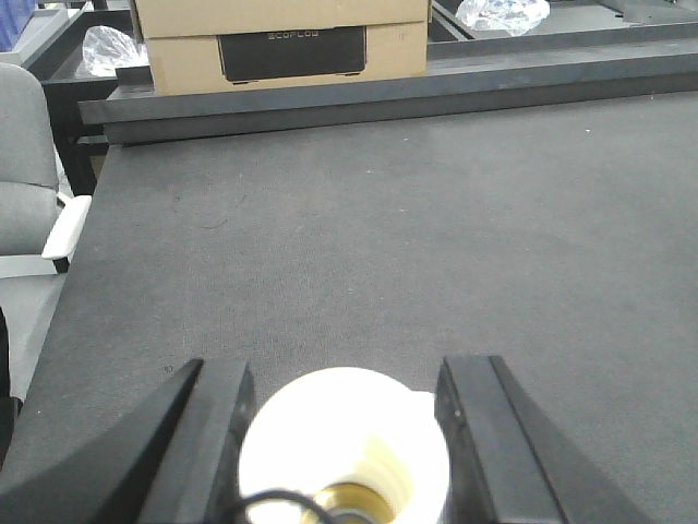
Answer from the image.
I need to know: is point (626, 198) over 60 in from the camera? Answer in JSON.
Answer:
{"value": false}
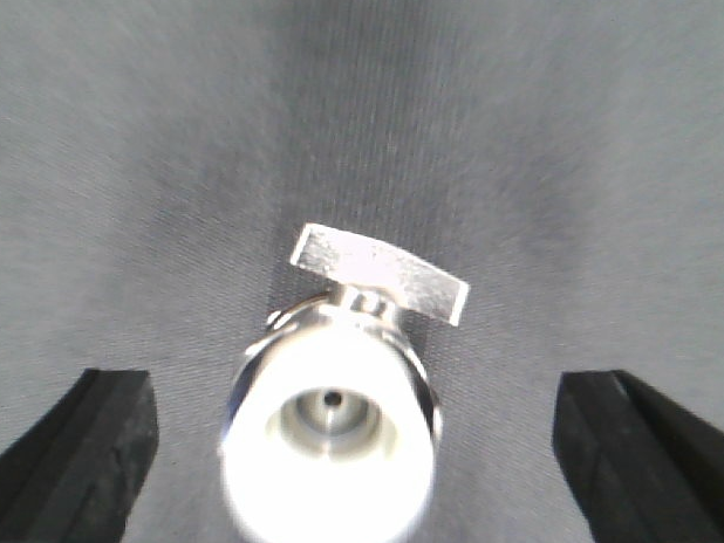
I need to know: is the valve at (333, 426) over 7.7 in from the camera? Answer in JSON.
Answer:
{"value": false}
